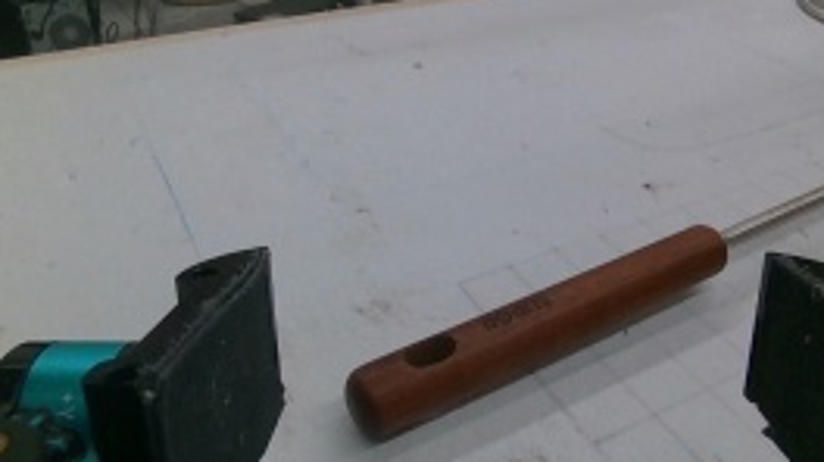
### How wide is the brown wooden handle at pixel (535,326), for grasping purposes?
1.8 cm

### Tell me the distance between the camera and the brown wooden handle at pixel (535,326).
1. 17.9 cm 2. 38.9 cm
1

